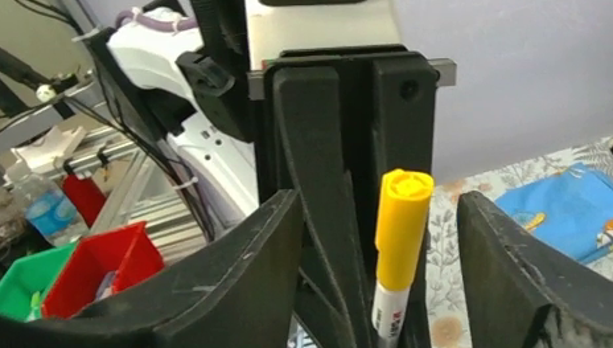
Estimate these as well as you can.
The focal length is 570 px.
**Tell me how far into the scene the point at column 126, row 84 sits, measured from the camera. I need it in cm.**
It's about 55.1 centimetres away.

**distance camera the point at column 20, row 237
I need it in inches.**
That's 67.4 inches.

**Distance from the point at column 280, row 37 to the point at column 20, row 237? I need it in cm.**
Just about 170.4 centimetres.

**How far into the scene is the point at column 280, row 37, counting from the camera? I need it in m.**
The point at column 280, row 37 sits about 0.208 metres away.

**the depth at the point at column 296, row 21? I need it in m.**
Approximately 0.207 metres.

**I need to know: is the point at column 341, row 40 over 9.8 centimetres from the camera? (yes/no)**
yes

